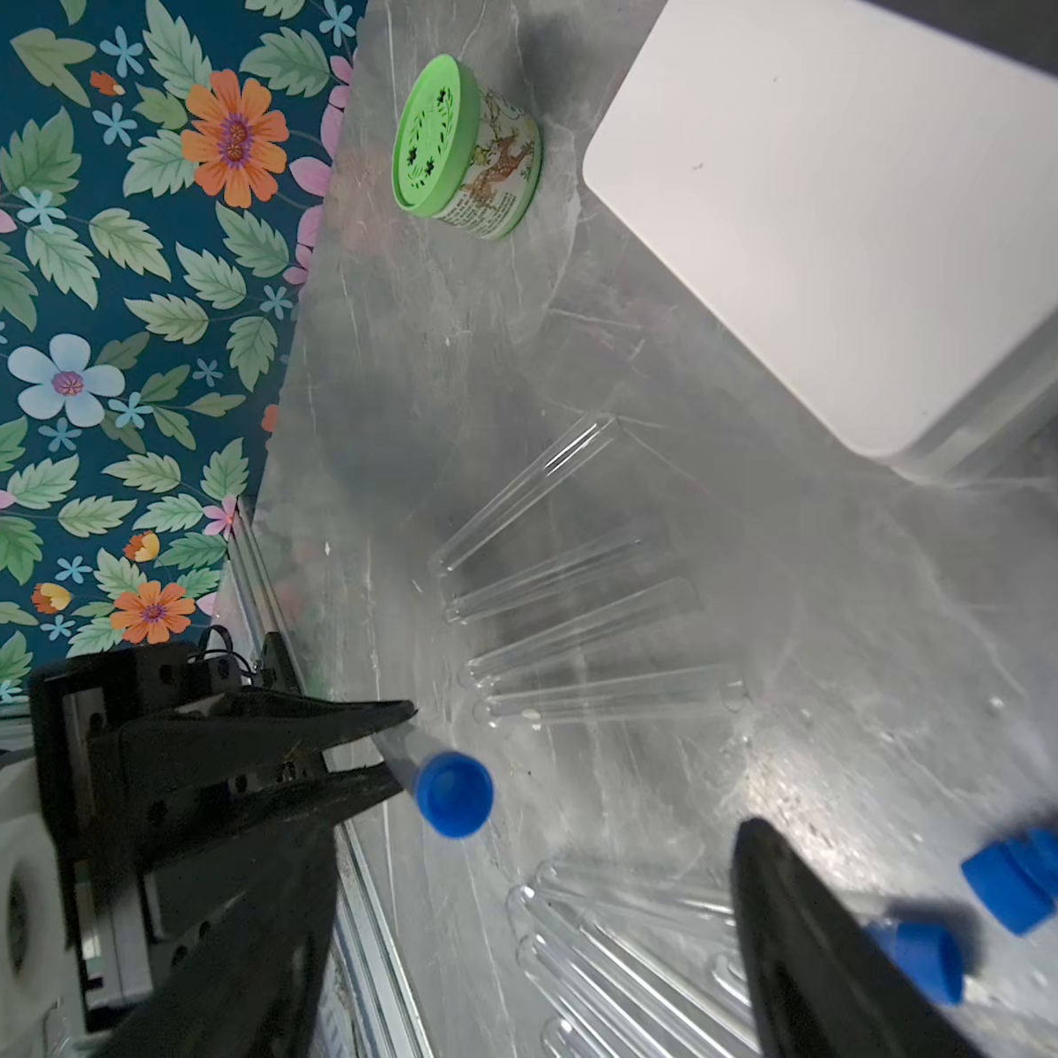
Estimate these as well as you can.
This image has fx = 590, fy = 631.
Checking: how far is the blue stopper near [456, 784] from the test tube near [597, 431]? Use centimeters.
~16.3 centimeters
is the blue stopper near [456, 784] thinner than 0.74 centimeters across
no
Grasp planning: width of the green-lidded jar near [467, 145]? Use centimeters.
~7.9 centimeters
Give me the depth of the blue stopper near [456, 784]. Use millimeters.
~132 millimeters
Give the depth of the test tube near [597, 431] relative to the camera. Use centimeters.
~25.9 centimeters
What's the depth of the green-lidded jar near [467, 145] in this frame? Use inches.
~10.9 inches
